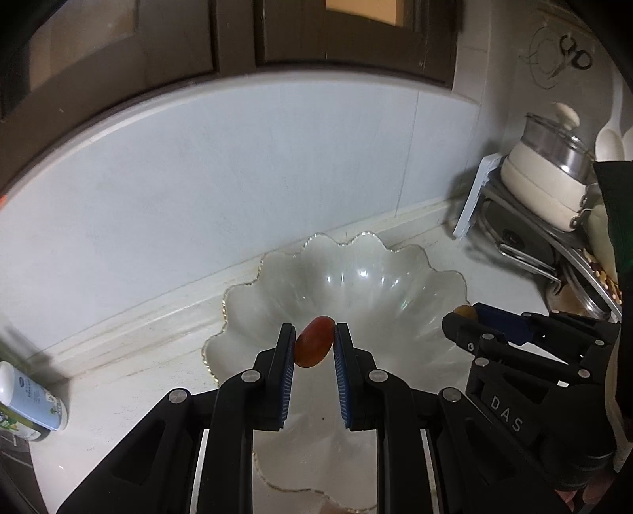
> The white scalloped bowl at pixel (395, 272) is it farther from camera than the red oval fruit at pixel (314, 348)?
yes
> What depth would a depth sensor at the camera report for the metal rack at pixel (469, 201)? Use a full sentence.
In this image, the depth of the metal rack at pixel (469, 201) is roughly 12.8 inches.
> Q: distance between the metal rack at pixel (469, 201) and the surface at (397, 141)? Use a full sentence.
The direct distance between the metal rack at pixel (469, 201) and the surface at (397, 141) works out to 6.7 inches.
> Under 5 inches from the camera, the surface at (296, 319)?
no
> What's the straight distance from the surface at (417, 357) over to the red oval fruit at pixel (314, 348)? Use a full sentence.
The estimated distance from the red oval fruit at pixel (314, 348) to the surface at (417, 357) is 7.6 inches.
> What's the camera's distance to the surface at (397, 141)? Use a full sentence.
Seen from the camera, the surface at (397, 141) lies at a depth of 10.3 inches.
